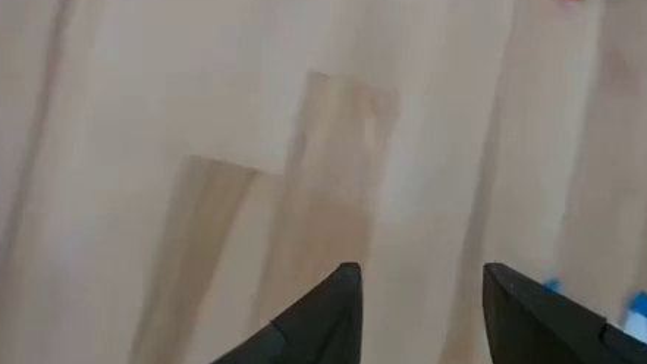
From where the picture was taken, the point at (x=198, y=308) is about 20.5 cm away.
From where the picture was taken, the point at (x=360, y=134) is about 21.2 cm away.
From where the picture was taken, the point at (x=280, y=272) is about 20.7 cm away.
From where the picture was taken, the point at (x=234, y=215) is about 20.8 cm away.
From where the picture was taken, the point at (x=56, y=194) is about 20.4 cm away.
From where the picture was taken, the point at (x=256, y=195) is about 20.8 cm away.
